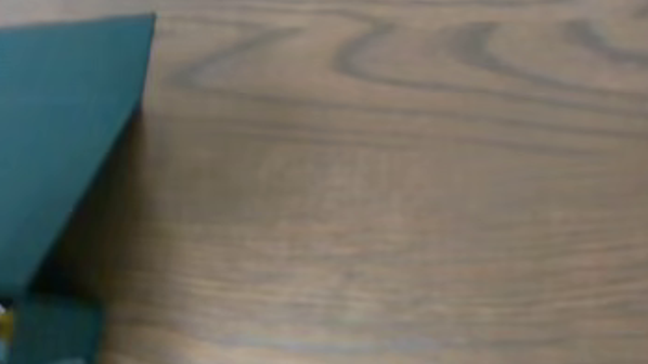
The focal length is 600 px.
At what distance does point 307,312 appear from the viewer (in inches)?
16.07

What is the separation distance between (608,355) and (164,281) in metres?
0.304

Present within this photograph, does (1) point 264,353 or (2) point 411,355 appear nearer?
(2) point 411,355

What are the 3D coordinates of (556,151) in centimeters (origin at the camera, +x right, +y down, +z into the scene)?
(15.2, -2.0, 38.5)

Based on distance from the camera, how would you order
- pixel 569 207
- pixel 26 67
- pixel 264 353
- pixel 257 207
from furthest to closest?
1. pixel 26 67
2. pixel 257 207
3. pixel 264 353
4. pixel 569 207

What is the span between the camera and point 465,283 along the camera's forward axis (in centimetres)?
38.1

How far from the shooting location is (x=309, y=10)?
475 millimetres

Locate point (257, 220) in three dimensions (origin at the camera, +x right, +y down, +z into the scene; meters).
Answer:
(-0.047, 0.027, 0.439)

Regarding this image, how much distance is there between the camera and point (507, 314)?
367 mm

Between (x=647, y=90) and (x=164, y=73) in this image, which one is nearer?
(x=647, y=90)

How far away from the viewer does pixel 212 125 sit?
0.473m

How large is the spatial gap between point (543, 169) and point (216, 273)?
0.237m

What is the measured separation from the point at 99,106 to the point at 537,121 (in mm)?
341

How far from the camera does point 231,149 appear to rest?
46.1 cm

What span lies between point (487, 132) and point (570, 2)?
0.111 meters

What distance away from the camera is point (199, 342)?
1.400ft

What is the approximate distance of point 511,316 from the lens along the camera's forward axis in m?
0.366

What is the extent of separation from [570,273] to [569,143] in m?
0.085

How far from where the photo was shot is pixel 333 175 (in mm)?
430

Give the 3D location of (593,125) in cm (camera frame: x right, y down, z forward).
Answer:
(17.6, -3.7, 38.2)

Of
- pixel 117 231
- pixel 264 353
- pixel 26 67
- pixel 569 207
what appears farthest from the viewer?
pixel 26 67

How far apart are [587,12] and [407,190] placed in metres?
0.175

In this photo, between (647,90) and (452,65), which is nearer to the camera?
(647,90)
